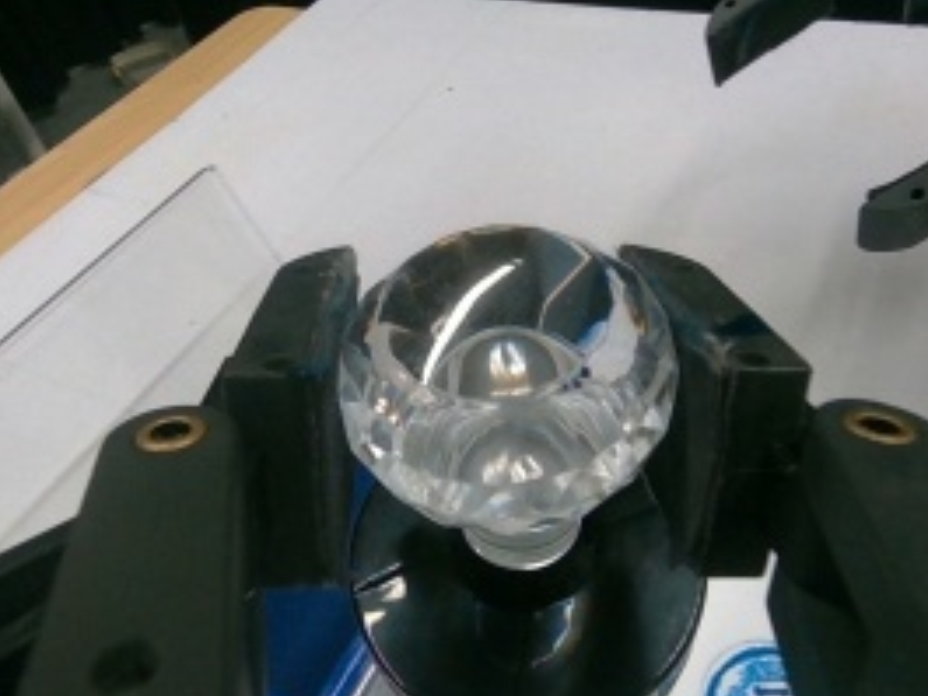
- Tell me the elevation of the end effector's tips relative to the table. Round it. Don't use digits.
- fifteen centimetres
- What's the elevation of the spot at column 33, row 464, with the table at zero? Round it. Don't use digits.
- six centimetres
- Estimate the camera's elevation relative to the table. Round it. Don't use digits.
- twenty-three centimetres
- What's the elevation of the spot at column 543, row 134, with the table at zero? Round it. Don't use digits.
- zero centimetres
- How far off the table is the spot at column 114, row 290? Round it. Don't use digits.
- eight centimetres
